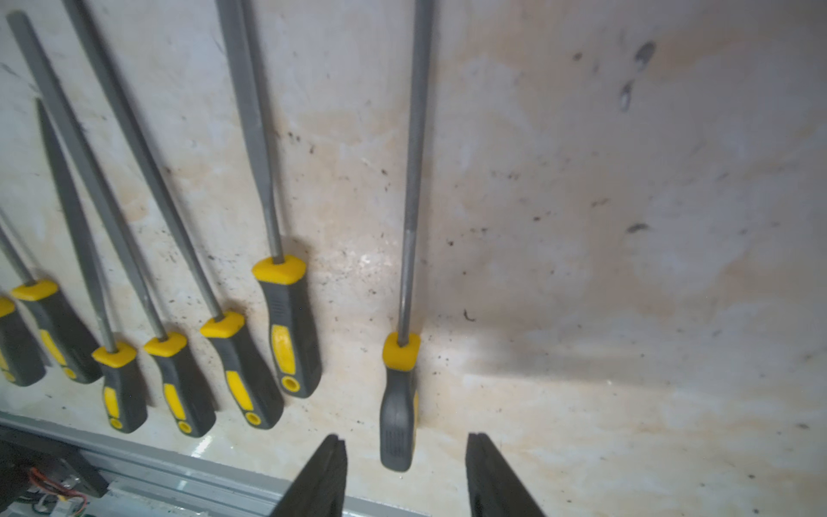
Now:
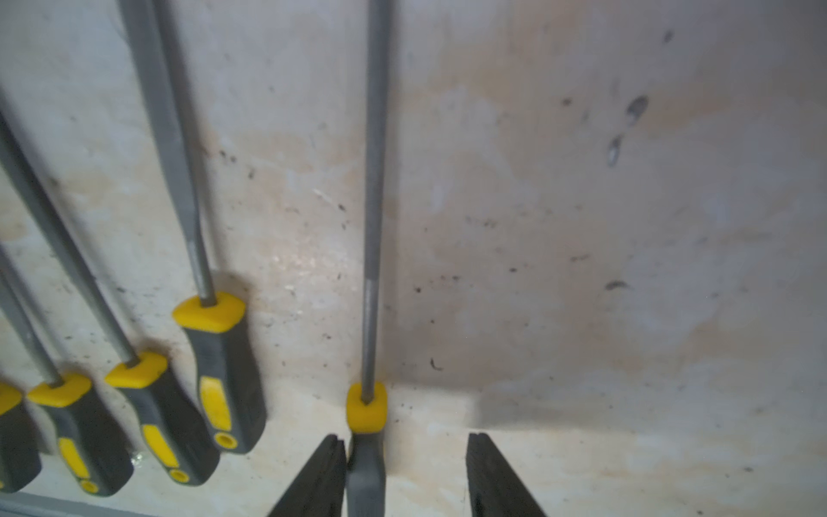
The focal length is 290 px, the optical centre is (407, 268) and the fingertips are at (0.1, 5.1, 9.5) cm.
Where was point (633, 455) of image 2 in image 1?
[671, 409]
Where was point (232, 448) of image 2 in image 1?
[295, 391]
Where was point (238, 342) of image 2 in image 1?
[301, 297]
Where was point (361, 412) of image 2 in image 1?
[395, 352]
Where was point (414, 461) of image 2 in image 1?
[450, 414]
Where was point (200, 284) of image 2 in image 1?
[272, 245]
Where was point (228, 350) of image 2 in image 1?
[294, 301]
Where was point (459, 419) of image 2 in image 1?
[492, 370]
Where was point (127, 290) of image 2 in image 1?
[215, 257]
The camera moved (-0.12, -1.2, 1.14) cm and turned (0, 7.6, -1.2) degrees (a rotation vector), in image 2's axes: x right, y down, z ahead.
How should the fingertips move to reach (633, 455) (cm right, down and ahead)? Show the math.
Match in image 1: (671, 409)
Lens distortion: small
With the camera's turn undone = (671, 409) rotated by (0, -7.6, 1.2) degrees = (605, 399)
Disparity in y = 399 - 455 = -56 px
Pixels from centre = 399 - 268 = 131 px
Depth = (focal length * move down - pixels from centre * move ahead) / disparity = (290 * (-1.2) - 131 * 1.14) / (-56) = (-348 - 149.34) / (-56) = -497.34 / (-56) = 8.9 cm
Right of the camera ≈ 6.9 cm
Down from the camera ≈ 5.3 cm
From the fingertips = (right, down, depth) - fingertips = (6.9, 5.3, 8.9) - (0.1, 5.1, 9.5) = (6.8, 0.2, -0.6) cm
Between the fingers? no
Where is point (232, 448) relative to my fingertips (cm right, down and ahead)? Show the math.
Match in image 1: (295, 391)
Lens distortion: small
With the camera's turn undone = (295, 391) rotated by (0, -7.6, 1.2) degrees = (245, 396)
Disparity in y = 396 - 448 = -52 px
Pixels from centre = 396 - 268 = 128 px
Depth = (focal length * move down - pixels from centre * move ahead) / disparity = (290 * (-1.2) - 128 * 1.14) / (-52) = (-348 - 145.92) / (-52) = -493.92 / (-52) = 9.5 cm
Right of the camera ≈ -5.8 cm
Down from the camera ≈ 5.5 cm
From the fingertips = (right, down, depth) - fingertips = (-5.8, 5.5, 9.5) - (0.1, 5.1, 9.5) = (-5.9, 0.4, 0.0) cm
Between the fingers? no
